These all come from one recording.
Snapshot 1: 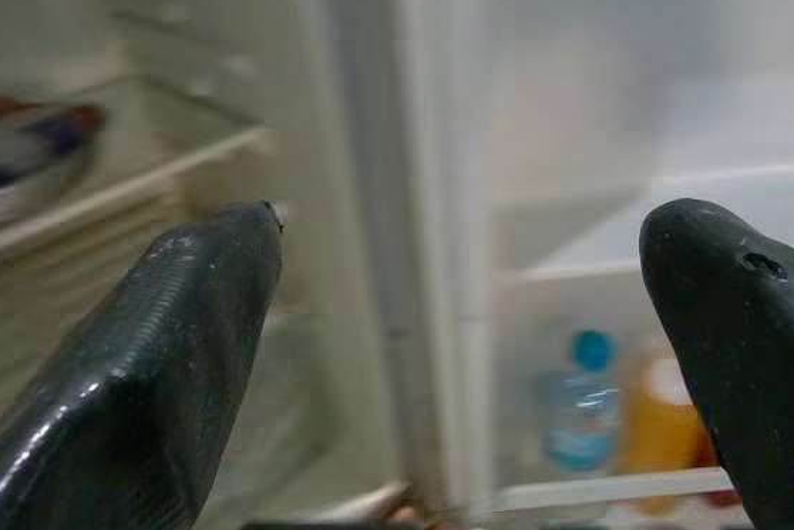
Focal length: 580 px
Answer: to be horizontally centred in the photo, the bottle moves left.
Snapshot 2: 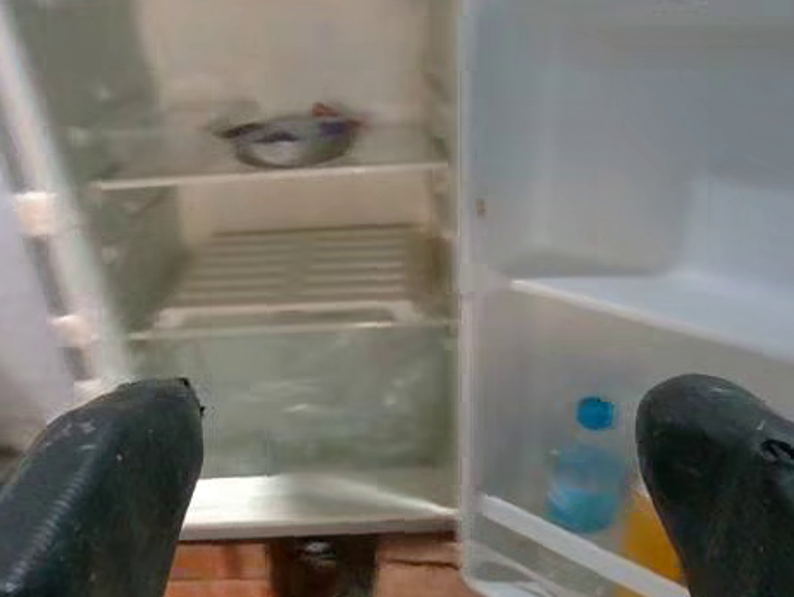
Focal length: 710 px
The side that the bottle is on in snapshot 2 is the right.
